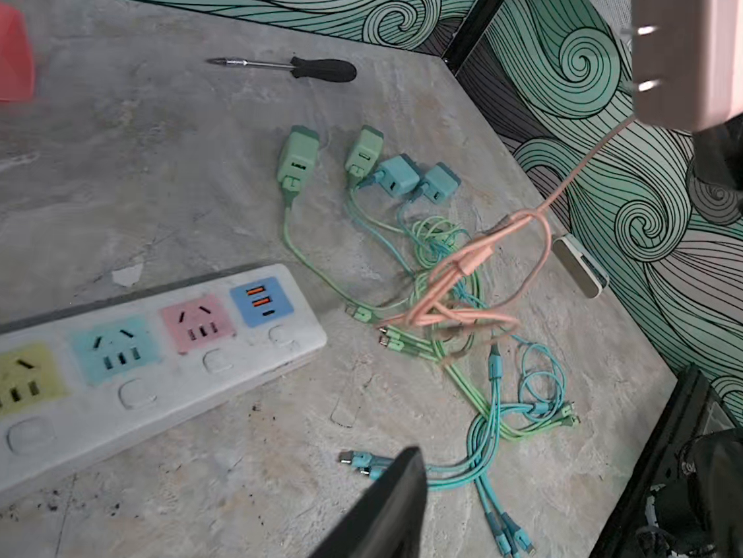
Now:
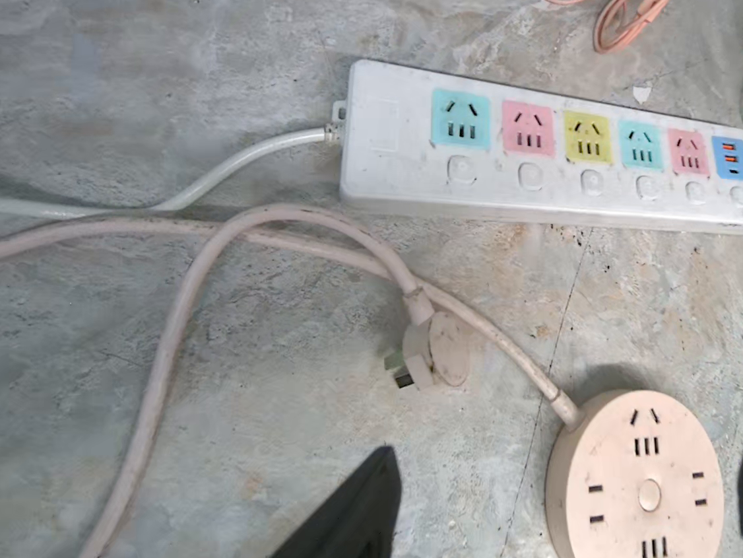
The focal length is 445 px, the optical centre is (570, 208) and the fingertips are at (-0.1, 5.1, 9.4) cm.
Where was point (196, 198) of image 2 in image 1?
out of view
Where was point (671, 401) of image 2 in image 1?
out of view
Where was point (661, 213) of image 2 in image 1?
[170, 409]
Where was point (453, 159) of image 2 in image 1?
out of view
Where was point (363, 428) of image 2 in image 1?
out of view
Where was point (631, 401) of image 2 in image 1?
out of view
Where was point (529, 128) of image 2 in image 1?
out of view
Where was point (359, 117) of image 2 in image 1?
out of view
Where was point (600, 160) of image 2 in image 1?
[42, 399]
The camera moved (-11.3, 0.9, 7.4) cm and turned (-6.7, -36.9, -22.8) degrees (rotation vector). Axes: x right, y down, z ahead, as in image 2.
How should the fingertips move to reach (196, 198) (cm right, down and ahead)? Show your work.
Same point in image 1: out of view, so can't triangulate
Estimated depth ~ 21.5 cm
Right of the camera = (x - centre x) * depth / focal length = (196 - 570) * 21.5 / 445 = -18.1 cm
Down from the camera = (y - centre y) * depth / focal length = (198 - 208) * 21.5 / 445 = -0.5 cm
Offset = (right, down, depth) - fingertips = (-18.1, -0.5, 21.5) - (-0.1, 5.1, 9.4) = (-18.0, -5.6, 12.1) cm
If I closed now, would that point be between the fingertips? no
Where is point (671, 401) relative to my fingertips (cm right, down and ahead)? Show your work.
Same point in image 1: out of view, so can't triangulate
Estimated depth ~ 26.3 cm
Right of the camera ~ 6.0 cm
Down from the camera ~ 10.7 cm
Offset = (right, down, depth) - fingertips = (6.0, 10.7, 26.3) - (-0.1, 5.1, 9.4) = (6.1, 5.6, 16.9) cm
If I closed now, would that point be between the fingertips? no
